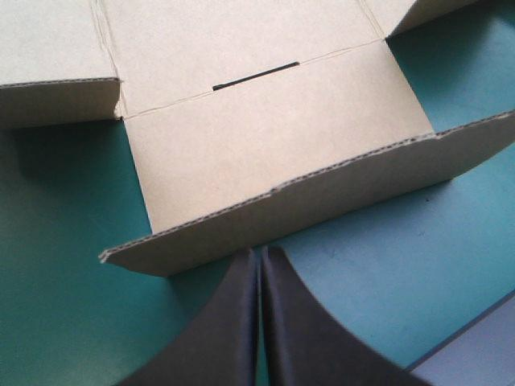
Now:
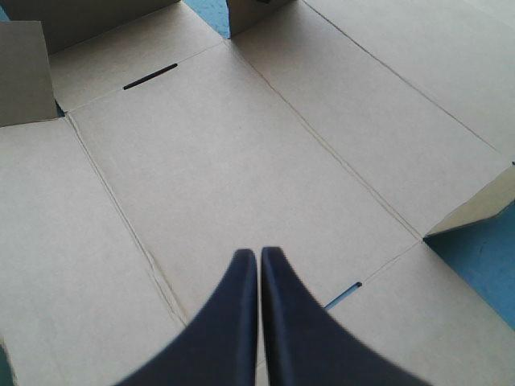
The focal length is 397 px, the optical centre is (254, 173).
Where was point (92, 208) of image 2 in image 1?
[56, 67]
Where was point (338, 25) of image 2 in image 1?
out of view
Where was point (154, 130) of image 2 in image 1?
out of view
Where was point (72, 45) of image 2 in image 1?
out of view
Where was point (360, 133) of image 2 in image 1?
out of view
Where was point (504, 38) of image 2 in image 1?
out of view
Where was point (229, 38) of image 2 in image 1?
out of view
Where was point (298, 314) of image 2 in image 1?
on the gripper
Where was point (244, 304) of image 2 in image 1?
on the gripper
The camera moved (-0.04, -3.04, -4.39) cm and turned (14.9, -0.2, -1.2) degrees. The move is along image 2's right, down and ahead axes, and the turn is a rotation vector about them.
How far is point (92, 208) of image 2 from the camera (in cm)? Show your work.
Same point in image 1: (56, 67)
Lens distortion: small
Corrected for the turn = (56, 67) rotated by (-14.9, 0.2, 1.2) degrees = (66, 169)
Disparity in y = 169 - 208 = -39 px
Pixels from centre = 169 - 173 = -4 px
Depth = (focal length * move down - pixels from centre * move ahead) / disparity = (397 * (-3.04) - (-4) * (-4.39)) / (-39) = (-1206.88 - 17.56) / (-39) = -1224.44 / (-39) = 31.4 cm
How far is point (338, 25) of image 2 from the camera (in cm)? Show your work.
Same point in image 1: out of view, so can't triangulate
Estimated depth ≈ 45.2 cm
